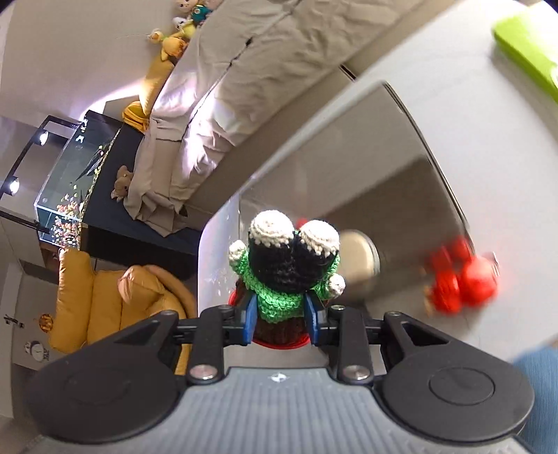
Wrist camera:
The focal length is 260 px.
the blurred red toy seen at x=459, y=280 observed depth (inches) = 10.0
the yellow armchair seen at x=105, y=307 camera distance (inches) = 44.0
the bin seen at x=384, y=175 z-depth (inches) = 16.8
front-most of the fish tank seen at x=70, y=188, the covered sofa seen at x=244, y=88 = covered sofa
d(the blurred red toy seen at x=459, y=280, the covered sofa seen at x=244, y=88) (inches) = 40.5
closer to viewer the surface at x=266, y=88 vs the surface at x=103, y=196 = surface at x=266, y=88
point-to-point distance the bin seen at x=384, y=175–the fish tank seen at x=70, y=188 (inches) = 68.0
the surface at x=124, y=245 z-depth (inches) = 54.8
